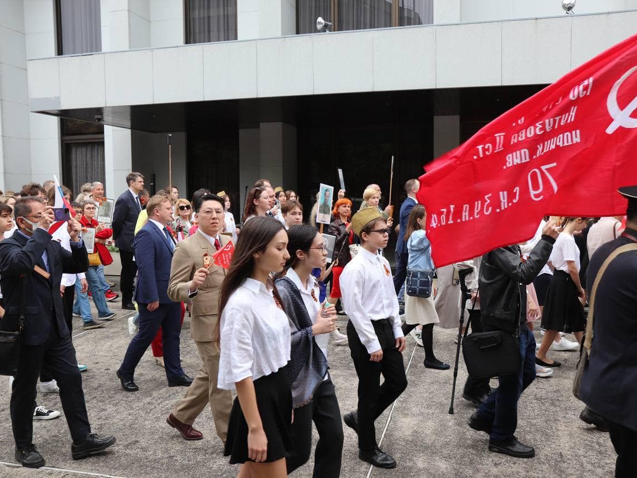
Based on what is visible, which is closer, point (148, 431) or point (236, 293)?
point (236, 293)

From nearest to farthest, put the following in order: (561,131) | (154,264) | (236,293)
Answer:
(236,293)
(561,131)
(154,264)

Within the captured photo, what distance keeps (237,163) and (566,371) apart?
522 inches

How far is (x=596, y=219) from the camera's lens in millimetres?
8029

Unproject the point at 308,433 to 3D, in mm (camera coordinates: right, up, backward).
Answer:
(-56, -1091, -3158)

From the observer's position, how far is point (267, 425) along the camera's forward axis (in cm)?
280

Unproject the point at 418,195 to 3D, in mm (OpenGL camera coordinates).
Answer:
(706, 309, -3967)

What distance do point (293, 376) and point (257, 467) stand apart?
0.54m

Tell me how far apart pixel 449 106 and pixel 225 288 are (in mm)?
11603

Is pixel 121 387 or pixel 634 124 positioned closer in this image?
pixel 634 124

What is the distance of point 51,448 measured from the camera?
4643 millimetres

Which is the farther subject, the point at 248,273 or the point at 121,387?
the point at 121,387

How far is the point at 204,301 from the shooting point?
4645 mm

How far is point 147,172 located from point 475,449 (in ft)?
49.5

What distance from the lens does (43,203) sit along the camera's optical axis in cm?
458

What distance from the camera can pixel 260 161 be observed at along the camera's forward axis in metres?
16.3

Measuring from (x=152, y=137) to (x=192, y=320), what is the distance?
14.3 metres

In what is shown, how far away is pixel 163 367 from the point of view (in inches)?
260

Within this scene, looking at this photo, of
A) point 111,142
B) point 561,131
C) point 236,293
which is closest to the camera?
point 236,293

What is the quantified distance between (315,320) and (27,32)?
18861mm

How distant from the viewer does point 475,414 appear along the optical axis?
4.60 meters

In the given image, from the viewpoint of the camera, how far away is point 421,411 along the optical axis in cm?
525

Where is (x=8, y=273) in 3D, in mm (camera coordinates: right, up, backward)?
(-2294, -253, -4208)
